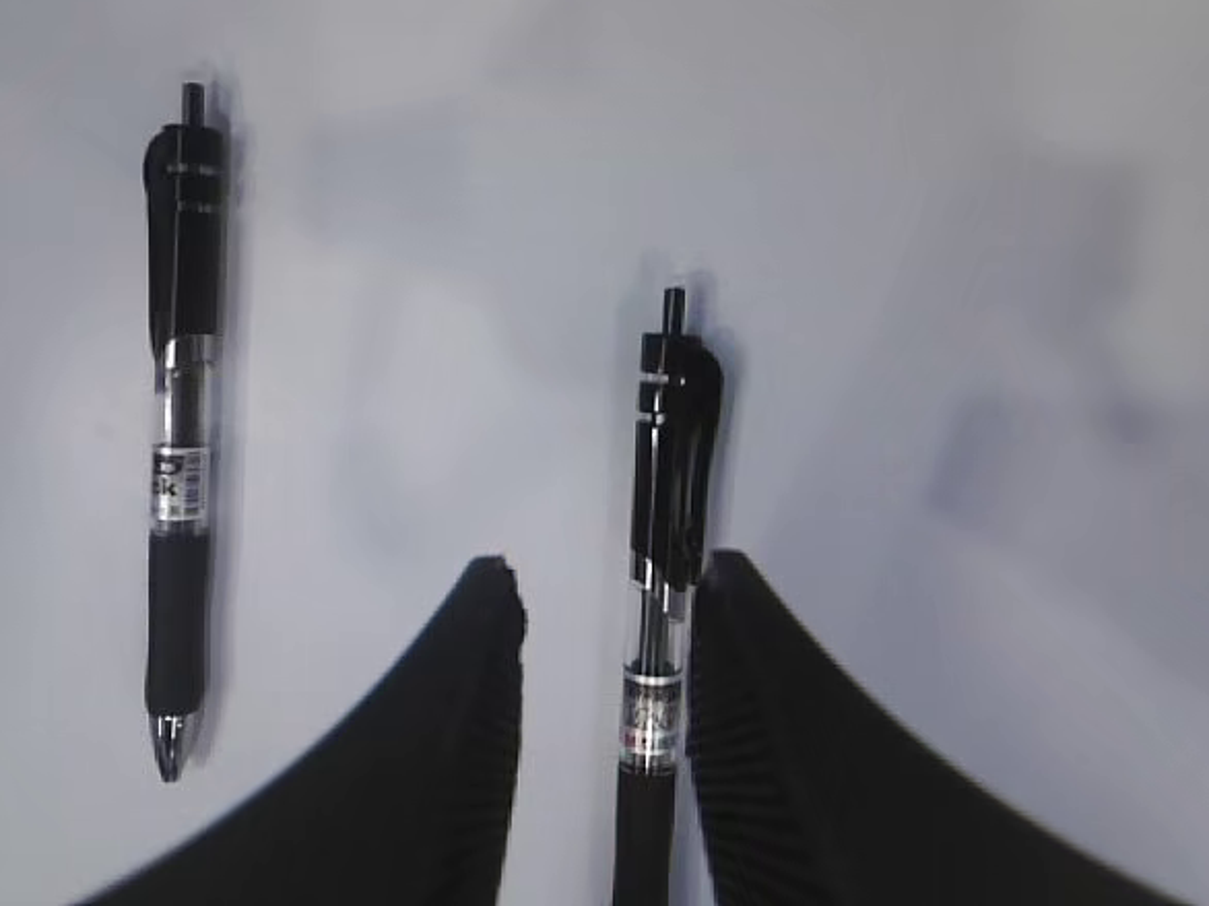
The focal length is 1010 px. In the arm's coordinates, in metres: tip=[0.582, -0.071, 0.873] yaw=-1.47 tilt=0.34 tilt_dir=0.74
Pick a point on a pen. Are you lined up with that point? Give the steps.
Pen: at (186, 153)
Spot straight below the gripper: (670, 448)
Error right in the picture: about -0.100 m
Error up in the picture: about 0.056 m
Picture right, in the arm's axes = (cos(yaw), sin(yaw)) = (cos(-1.47), sin(-1.47)) = (0.101, -0.995)
Picture up, in the arm's axes = (-sin(yaw), cos(yaw)) = (0.995, 0.101)
Move = error right * picture right + error up * picture up = -0.100 * (0.101, -0.995) + 0.056 * (0.995, 0.101) = (0.046, 0.105) m
Target = tip + move = (0.582, -0.071) + (0.046, 0.105) = (0.628, 0.034) m
Length of the move = sqrt(0.046^2 + 0.105^2) = 0.115 m
Lined up (within 0.02 m)? 0.115 >= 0.02, so no
